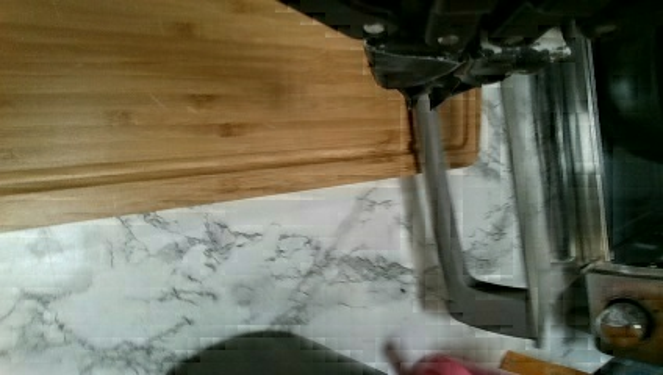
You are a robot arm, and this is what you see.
> Out of point (336,121) and point (599,311), which one is the farther away?
point (599,311)
> Out of point (74,336) and point (349,130), which one is the farther away?
point (349,130)
> Out of point (163,36) and point (332,64), which one is the farther away?
point (332,64)
> In this picture, how far from the camera is point (322,307) in cm?
30.6
> What's the length of the vector from point (599,311) to point (336,121) in cm?
30.8
> What is the distance between point (74,336) and point (163,36), measured point to point in cm?
14.7
